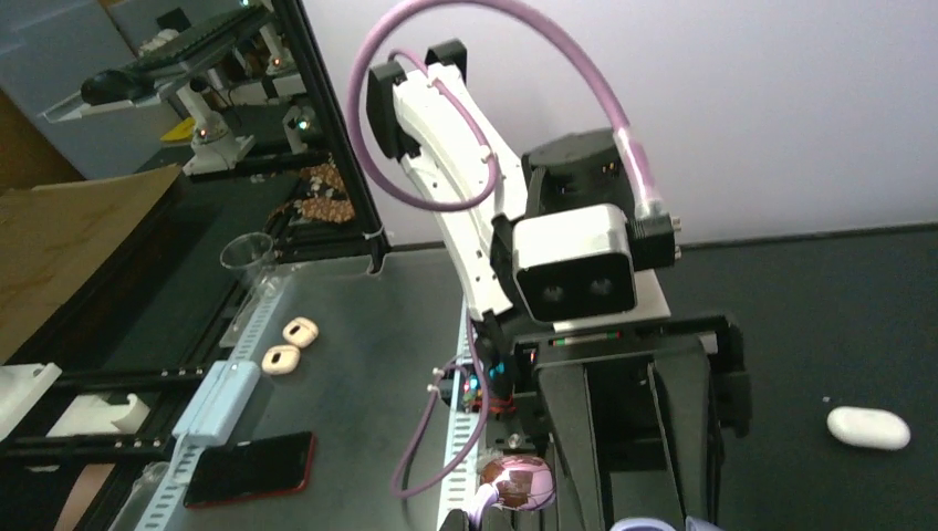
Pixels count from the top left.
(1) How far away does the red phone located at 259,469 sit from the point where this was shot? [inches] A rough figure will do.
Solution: Somewhere near 23 in.
